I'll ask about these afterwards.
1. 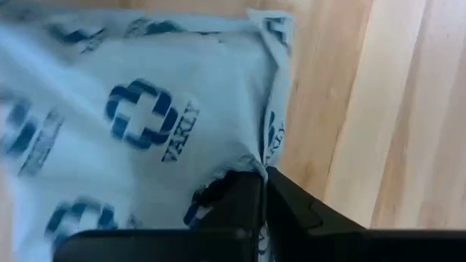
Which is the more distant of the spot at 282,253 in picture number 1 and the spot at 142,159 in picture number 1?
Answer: The spot at 142,159 in picture number 1 is the farther one.
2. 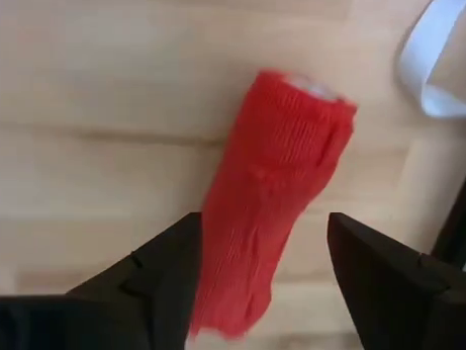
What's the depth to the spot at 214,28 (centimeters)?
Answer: Looks like 12 centimeters.
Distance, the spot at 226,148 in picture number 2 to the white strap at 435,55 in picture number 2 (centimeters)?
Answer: The distance is about 10 centimeters.
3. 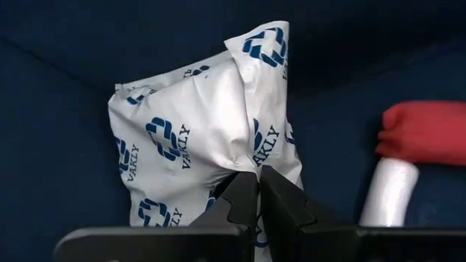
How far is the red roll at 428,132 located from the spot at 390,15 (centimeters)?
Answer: Best guess: 9 centimeters.
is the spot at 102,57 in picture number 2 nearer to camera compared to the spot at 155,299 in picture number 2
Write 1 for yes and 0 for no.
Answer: 0
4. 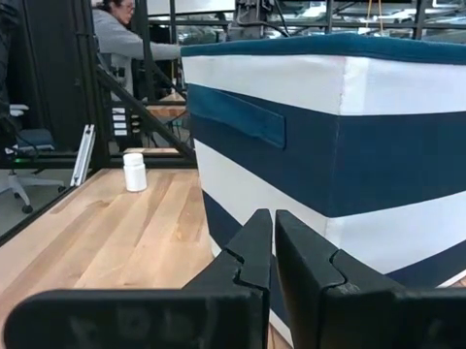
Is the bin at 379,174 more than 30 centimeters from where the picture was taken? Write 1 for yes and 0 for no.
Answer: 0
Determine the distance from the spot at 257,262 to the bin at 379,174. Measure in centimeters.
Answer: Somewhere around 15 centimeters.
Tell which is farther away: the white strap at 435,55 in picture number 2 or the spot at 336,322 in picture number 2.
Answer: The more distant is the spot at 336,322 in picture number 2.
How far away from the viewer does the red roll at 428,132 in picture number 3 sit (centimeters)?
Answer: Looks like 17 centimeters.
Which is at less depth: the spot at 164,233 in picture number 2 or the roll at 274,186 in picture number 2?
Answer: The spot at 164,233 in picture number 2, it seems.
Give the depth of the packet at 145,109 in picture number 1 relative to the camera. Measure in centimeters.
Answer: 12 centimeters or so.
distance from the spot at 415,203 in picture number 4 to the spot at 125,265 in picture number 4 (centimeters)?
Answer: Estimated: 34 centimeters.
